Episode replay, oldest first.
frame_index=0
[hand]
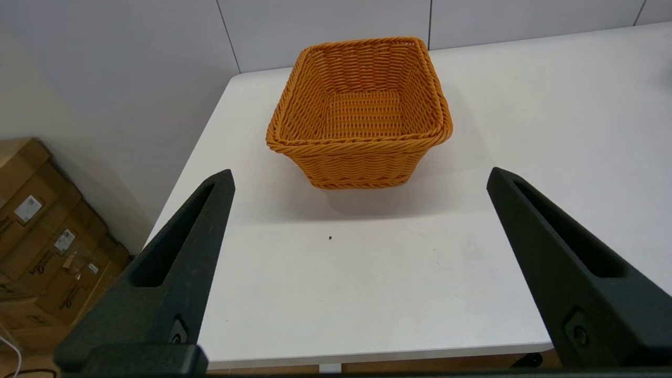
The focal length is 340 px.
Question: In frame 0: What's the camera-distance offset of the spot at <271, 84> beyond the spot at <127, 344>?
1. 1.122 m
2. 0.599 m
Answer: 2.

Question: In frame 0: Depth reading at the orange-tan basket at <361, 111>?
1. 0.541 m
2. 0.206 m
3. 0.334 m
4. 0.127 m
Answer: 1.

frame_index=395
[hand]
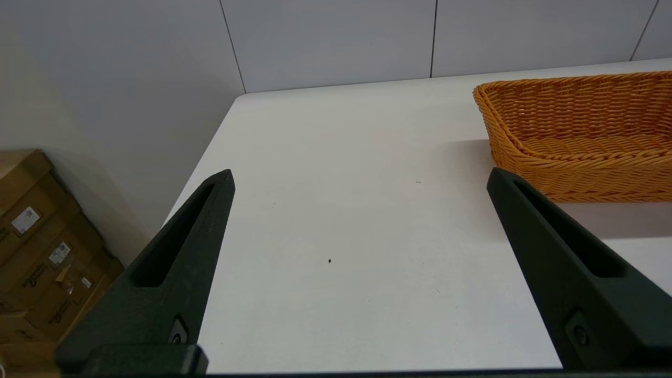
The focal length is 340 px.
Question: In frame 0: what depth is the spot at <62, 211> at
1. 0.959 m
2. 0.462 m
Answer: 1.

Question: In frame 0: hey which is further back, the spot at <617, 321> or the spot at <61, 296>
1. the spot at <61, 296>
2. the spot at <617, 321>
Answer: 1.

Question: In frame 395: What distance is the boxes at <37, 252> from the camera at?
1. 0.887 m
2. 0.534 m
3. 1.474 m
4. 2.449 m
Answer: 1.

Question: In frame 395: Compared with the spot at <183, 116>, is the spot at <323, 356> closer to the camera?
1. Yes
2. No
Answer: 1.

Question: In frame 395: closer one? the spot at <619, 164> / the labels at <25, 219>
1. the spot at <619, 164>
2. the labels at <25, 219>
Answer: 1.

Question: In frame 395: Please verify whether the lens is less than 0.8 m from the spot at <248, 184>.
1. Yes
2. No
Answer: 1.

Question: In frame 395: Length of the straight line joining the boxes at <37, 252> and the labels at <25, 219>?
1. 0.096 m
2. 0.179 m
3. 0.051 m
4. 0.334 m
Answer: 1.

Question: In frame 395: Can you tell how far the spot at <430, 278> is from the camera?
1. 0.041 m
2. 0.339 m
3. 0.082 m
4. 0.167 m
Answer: 2.

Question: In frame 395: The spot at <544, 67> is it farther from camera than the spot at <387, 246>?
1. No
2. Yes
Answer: 2.

